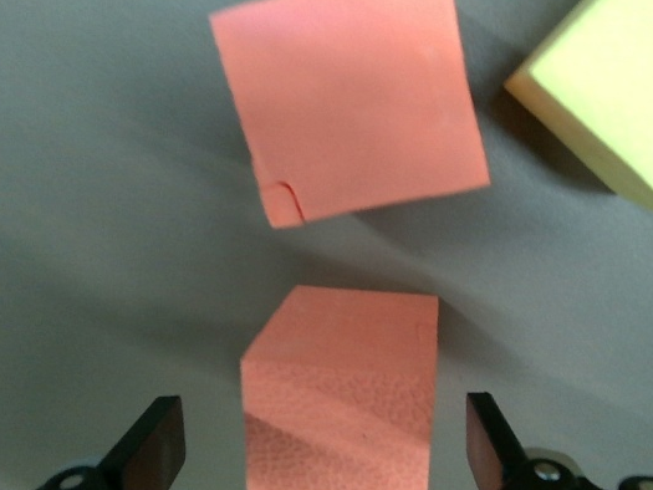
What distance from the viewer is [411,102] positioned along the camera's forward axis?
0.388 feet

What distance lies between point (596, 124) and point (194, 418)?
205mm

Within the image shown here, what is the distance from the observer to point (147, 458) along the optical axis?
13.0cm

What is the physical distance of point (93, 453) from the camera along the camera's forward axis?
248mm

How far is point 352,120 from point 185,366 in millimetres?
149

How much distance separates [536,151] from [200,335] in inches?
6.20

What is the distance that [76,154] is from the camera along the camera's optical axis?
0.680ft

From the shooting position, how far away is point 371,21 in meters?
0.116

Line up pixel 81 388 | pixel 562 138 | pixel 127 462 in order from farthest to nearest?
pixel 81 388, pixel 562 138, pixel 127 462

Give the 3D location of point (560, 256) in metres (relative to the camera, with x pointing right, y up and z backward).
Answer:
(0.087, -0.004, -0.173)

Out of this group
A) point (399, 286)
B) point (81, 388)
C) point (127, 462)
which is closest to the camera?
point (127, 462)

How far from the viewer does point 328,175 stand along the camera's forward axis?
0.129 metres

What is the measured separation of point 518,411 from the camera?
7.58 inches

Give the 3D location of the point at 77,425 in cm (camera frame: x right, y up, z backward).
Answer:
(-12.2, -8.9, -24.6)

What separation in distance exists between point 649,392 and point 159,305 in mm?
204

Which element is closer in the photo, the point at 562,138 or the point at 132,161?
the point at 562,138

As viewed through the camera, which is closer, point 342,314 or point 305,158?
point 305,158

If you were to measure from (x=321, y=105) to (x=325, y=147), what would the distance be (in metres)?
0.011

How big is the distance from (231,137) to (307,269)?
6.0 centimetres

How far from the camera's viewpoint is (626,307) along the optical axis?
173 mm

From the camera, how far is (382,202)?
127 millimetres

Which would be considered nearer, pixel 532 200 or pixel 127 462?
pixel 127 462

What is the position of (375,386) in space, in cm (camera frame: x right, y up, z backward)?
(1.3, -3.8, -13.2)
